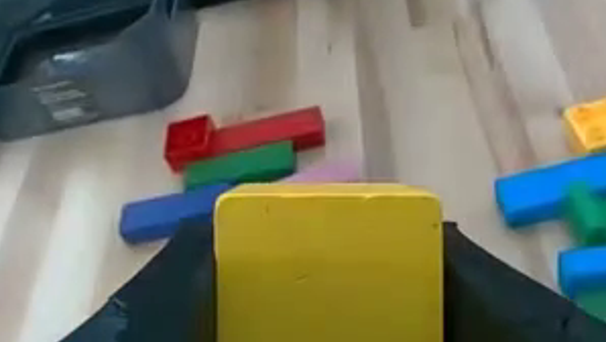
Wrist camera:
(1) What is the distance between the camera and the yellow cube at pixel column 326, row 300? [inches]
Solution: The yellow cube at pixel column 326, row 300 has a depth from the camera of 3.4 in.
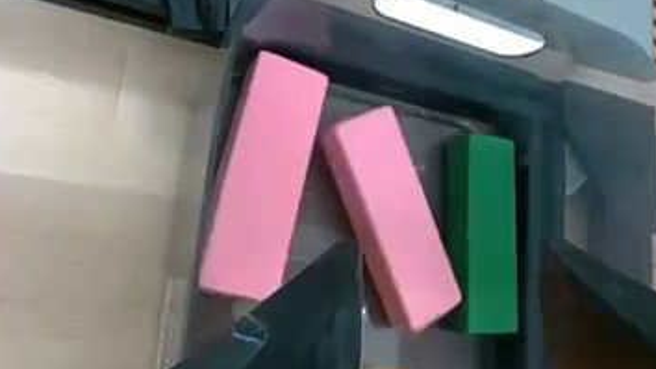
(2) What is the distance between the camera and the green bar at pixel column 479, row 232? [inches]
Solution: The green bar at pixel column 479, row 232 has a depth from the camera of 8.5 in.
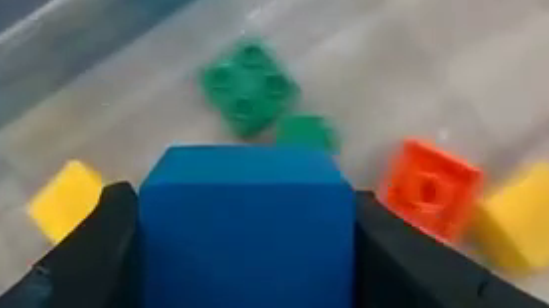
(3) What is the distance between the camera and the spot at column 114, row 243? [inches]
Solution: The spot at column 114, row 243 has a depth from the camera of 3.2 in.
